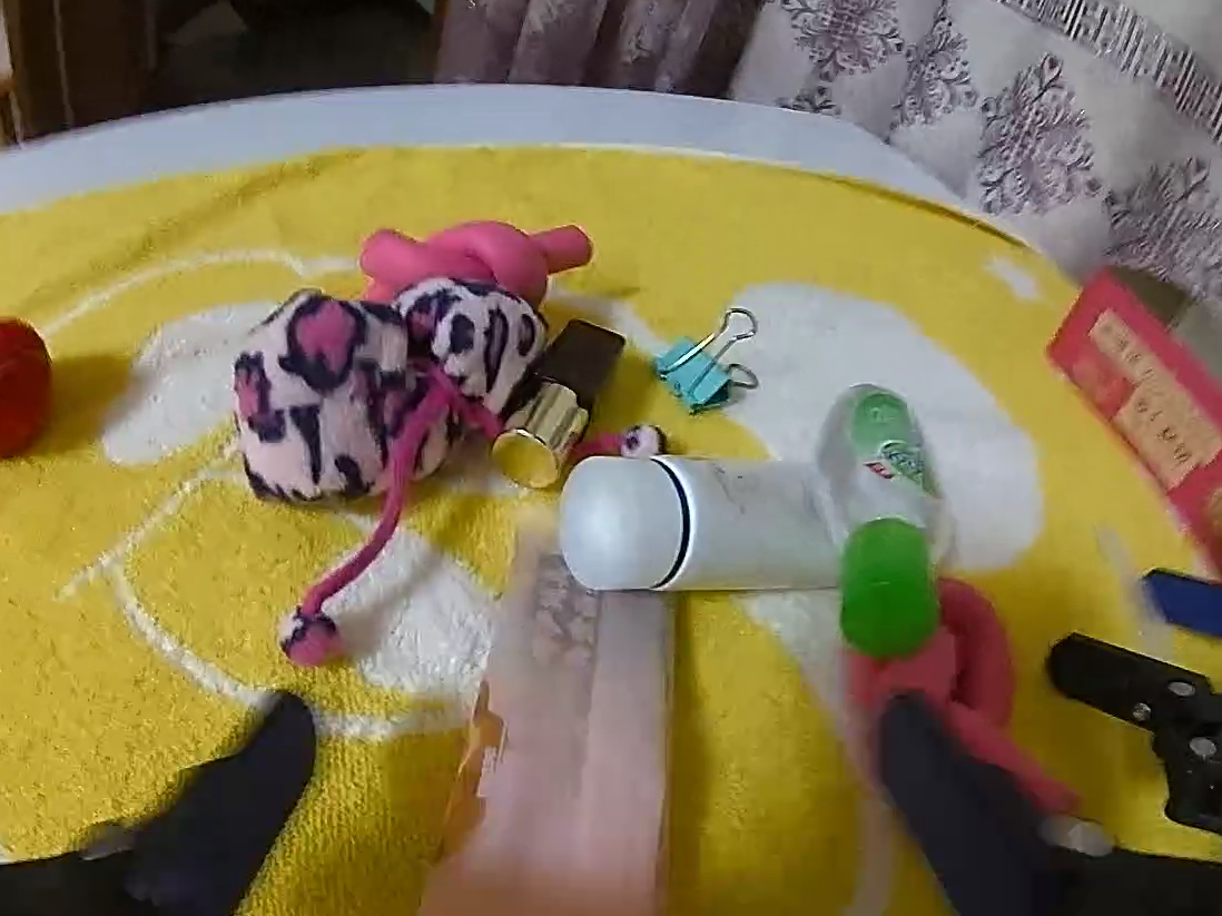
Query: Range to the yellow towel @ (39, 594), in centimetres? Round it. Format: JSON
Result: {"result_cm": 13}
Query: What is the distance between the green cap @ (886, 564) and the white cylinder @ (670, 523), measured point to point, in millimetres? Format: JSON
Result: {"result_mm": 46}
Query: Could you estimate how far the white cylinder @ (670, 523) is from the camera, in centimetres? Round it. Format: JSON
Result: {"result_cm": 14}
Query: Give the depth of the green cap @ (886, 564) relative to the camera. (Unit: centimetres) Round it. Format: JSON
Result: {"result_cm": 13}
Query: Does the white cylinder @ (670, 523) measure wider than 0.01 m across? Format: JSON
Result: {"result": true}
